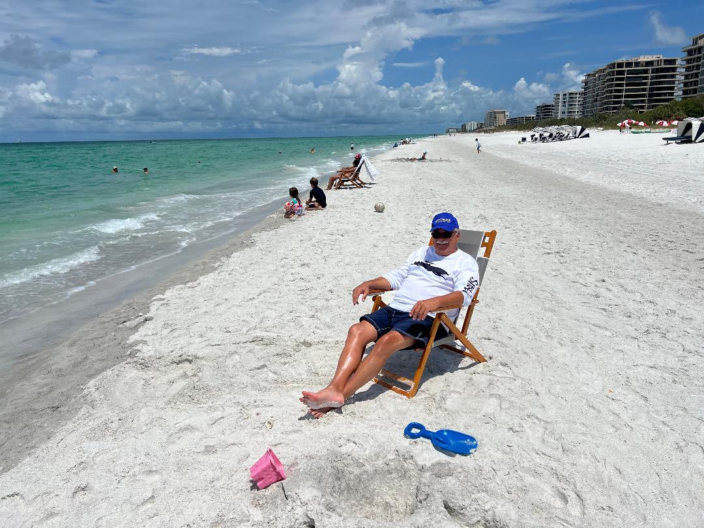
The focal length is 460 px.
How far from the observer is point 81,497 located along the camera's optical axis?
252 cm

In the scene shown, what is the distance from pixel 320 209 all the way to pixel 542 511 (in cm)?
993

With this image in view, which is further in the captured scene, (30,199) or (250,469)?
(30,199)

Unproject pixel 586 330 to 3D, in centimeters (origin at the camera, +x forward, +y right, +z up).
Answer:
(427, 220, -63)

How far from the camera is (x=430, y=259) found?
3.79m

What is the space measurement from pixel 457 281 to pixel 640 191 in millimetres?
10160

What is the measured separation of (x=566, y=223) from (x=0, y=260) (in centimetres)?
1048

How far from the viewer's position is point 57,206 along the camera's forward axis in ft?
50.1

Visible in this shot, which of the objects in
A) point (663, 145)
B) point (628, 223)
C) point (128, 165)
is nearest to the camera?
point (628, 223)

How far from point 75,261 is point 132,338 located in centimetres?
465

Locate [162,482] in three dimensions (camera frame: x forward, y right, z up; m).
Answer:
(2.58, -1.08, -1.24)

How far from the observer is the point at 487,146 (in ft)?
150

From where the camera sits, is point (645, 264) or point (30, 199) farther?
point (30, 199)

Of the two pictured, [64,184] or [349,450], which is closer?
[349,450]

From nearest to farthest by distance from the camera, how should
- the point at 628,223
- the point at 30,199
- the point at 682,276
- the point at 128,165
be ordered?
the point at 682,276
the point at 628,223
the point at 30,199
the point at 128,165

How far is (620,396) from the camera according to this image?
10.6 feet

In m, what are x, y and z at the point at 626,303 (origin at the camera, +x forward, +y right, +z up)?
(4.81, 2.91, -0.42)

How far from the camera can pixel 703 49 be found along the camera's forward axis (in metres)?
72.2

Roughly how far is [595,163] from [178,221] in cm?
1624

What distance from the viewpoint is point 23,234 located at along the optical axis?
1088 centimetres

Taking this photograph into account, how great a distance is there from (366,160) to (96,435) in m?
14.5

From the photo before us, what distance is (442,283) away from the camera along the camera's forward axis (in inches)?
143

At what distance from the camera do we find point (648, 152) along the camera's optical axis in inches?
768
